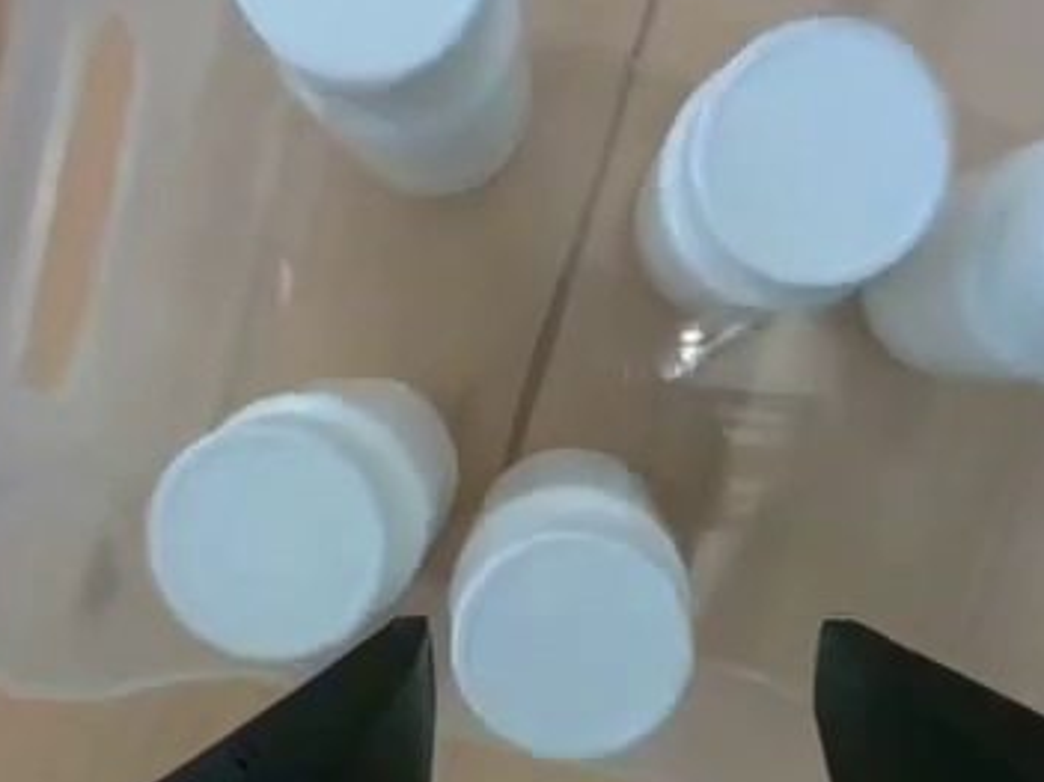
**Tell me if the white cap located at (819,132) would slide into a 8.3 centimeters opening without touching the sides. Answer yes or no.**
Yes

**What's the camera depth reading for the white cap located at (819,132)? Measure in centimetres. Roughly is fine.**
I'd estimate 14 centimeters.

